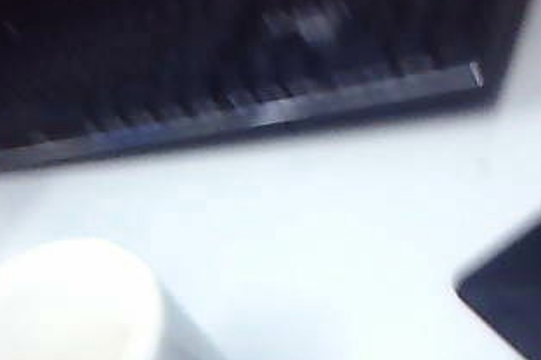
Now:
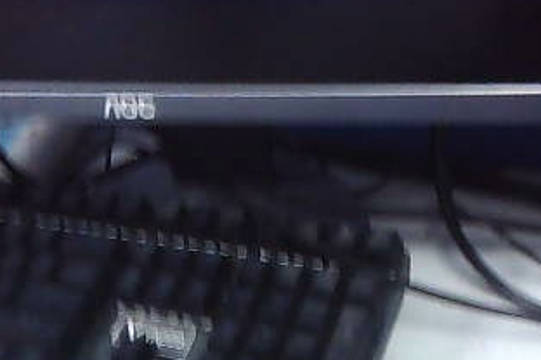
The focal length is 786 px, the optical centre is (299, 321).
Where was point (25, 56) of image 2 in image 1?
out of view
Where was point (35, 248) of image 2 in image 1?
[189, 2]
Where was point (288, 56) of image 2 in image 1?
out of view
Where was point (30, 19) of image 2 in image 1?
out of view
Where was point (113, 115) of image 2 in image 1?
out of view
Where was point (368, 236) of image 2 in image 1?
out of view
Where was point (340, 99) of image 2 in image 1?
out of view
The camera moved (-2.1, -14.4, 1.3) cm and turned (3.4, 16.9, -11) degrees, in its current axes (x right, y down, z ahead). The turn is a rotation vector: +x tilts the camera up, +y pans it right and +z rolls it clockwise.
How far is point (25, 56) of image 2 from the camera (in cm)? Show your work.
In image 1: out of view, so can't triangulate
Depth: about 33.7 cm
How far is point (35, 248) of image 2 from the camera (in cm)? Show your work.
In image 1: (189, 2)
Lens distortion: small
Corrected for the turn = (189, 2) rotated by (-3.4, -16.9, 11) degrees = (7, -6)
Disparity in y = -6 - 248 = -254 px
Pixels from centre = -6 - 321 = -327 px
Depth = (focal length * move down - pixels from centre * move ahead) / disparity = (786 * (-14.4) - (-327) * 1.3) / (-254) = (-11318.4 - (-425.1)) / (-254) = -10893.3 / (-254) = 42.9 cm
